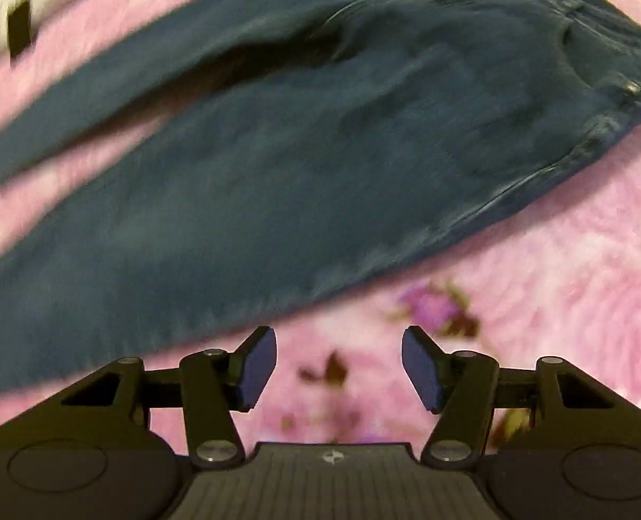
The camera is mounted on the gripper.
Any jeans in view? Return a boolean.
true
From where this photo was taken, how far away is the point at (490, 389)? In millimeters, please. Reply in plain English.
The depth is 74 mm.
Which is further off, the point at (65, 110) or the point at (518, 243)? Reply in plain English.
The point at (65, 110) is further.
